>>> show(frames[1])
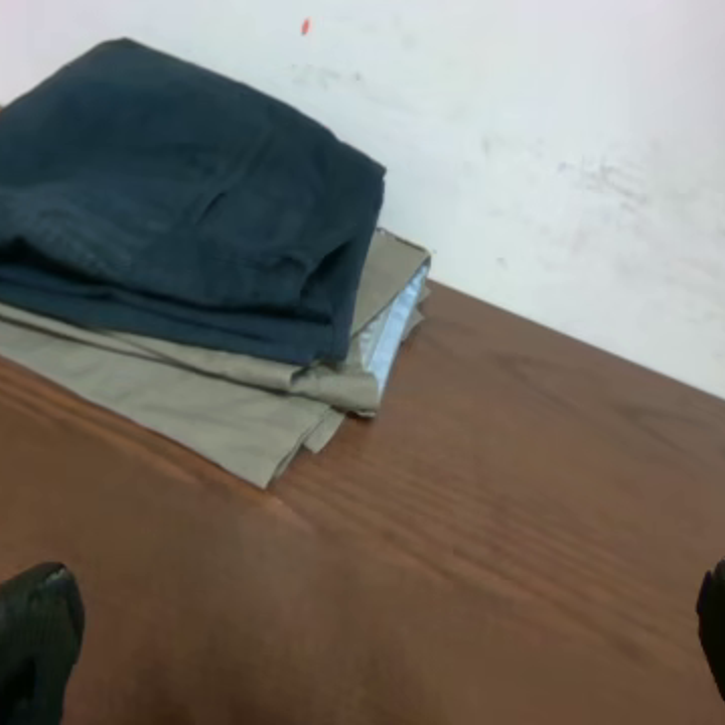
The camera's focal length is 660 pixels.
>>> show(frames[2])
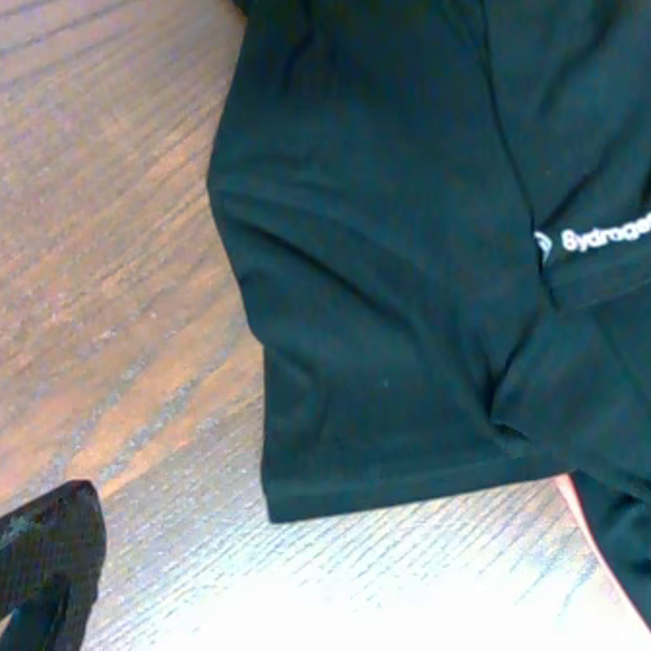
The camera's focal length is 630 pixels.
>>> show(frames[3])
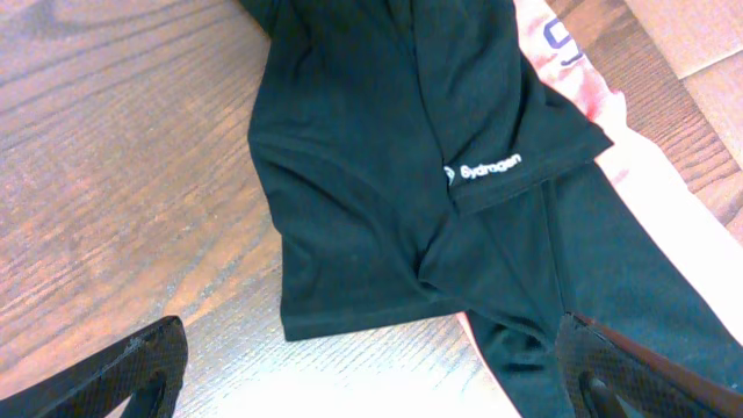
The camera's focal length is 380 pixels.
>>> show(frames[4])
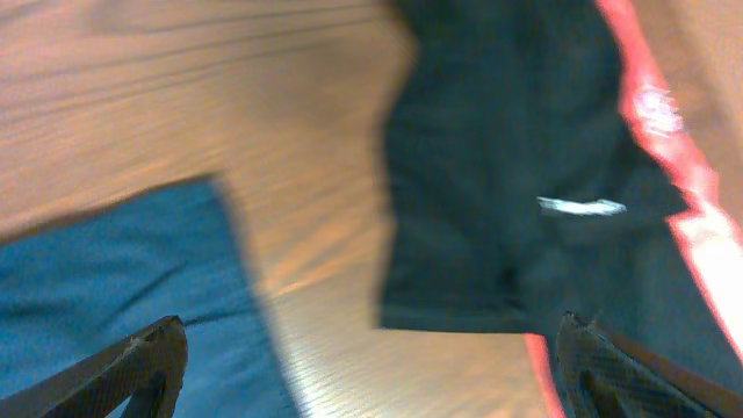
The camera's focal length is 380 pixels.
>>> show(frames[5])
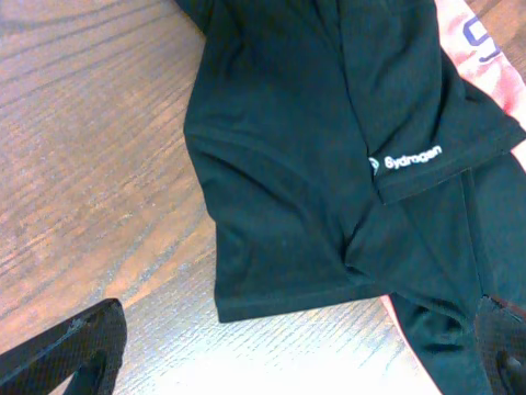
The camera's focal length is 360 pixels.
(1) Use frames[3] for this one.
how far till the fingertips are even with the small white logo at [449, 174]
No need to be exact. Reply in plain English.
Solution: About 215 mm.
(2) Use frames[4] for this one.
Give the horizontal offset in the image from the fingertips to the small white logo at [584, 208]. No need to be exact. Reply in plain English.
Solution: 189 mm right or so.
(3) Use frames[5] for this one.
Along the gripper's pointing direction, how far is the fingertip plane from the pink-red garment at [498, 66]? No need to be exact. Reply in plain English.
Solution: I'd say 288 mm.
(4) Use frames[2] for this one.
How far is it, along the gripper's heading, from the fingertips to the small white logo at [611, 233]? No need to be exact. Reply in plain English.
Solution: About 218 mm, forward only.
